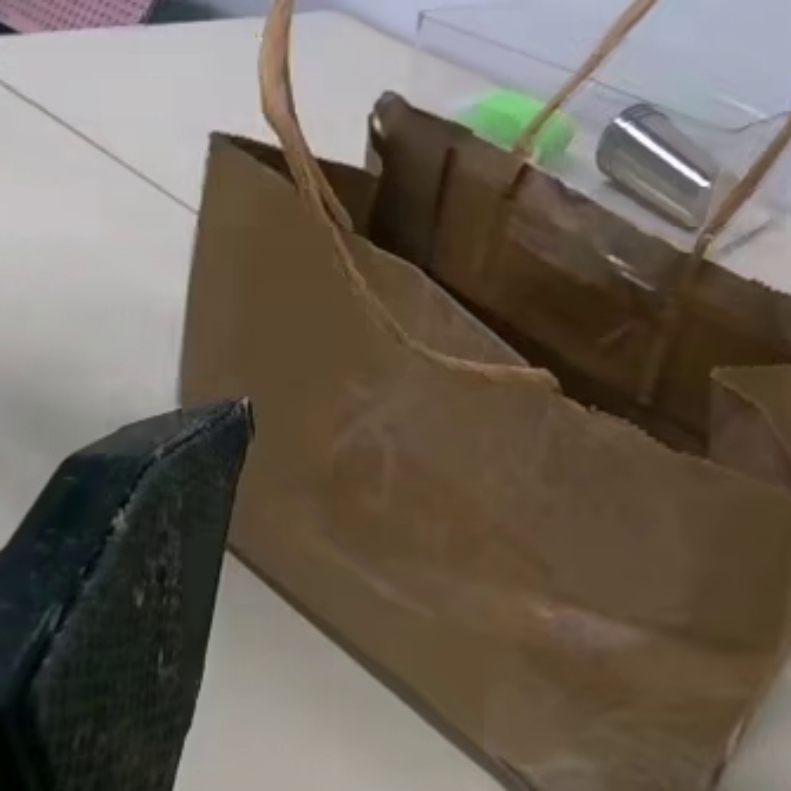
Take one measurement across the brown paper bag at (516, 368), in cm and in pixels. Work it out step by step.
Real span ≈ 15.6 cm
Opposite edges: (357, 657), (603, 211)
Span in the image = √((603 - 357)² + (657 - 211)²) = 509 px
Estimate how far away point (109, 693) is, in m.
0.066
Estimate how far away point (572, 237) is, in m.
0.288
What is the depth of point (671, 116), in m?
0.668
